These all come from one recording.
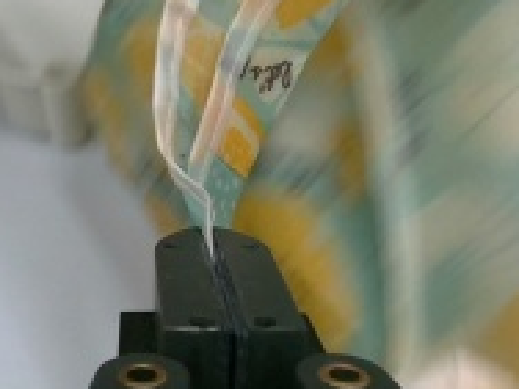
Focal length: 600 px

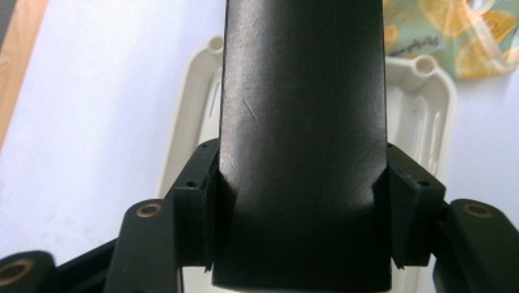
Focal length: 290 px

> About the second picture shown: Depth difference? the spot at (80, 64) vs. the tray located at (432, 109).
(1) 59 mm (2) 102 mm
(2)
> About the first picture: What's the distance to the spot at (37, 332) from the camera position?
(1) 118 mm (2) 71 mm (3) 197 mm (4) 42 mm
(3)
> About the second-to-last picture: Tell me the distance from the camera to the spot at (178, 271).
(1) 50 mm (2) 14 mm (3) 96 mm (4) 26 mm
(3)
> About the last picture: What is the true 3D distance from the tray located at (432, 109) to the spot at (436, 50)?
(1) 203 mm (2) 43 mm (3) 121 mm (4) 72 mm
(2)
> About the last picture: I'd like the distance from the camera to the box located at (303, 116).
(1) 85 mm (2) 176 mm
(1)
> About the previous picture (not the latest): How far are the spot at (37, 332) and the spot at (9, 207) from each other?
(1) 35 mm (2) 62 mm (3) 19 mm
(2)
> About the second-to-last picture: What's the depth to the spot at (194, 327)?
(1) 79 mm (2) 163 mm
(1)
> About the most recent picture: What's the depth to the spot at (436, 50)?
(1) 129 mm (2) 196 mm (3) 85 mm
(2)
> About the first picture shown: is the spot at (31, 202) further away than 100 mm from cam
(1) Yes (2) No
(1)
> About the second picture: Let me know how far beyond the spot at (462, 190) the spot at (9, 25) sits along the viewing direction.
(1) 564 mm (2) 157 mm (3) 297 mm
(2)
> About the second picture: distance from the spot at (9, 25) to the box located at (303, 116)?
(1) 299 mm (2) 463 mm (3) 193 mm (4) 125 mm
(2)
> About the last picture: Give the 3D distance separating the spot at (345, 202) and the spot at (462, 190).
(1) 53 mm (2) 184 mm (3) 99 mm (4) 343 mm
(2)
